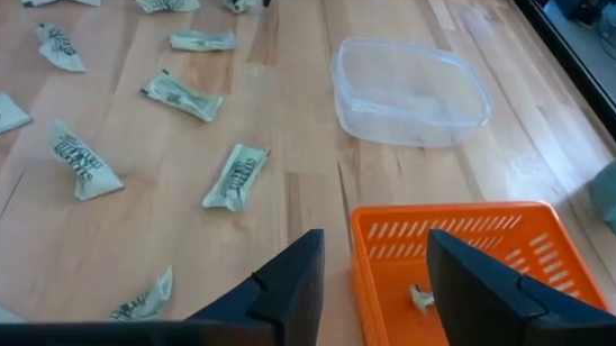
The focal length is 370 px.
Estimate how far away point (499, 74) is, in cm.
46.2
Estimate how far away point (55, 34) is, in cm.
29.4
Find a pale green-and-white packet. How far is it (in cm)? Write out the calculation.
Position in the image: (98, 181)
Edge pixels: (53, 137), (103, 193)
Apparent size = sqrt((103 - 53)**2 + (193 - 137)**2) = 75 px
Actual size ~ 4.7 cm
Depth = focal length * actual size / apparent size = 370 * 4.7 / 75 = 23.2 cm
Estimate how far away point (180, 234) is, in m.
0.234
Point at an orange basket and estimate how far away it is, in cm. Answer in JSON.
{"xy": [515, 229], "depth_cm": 26.9}
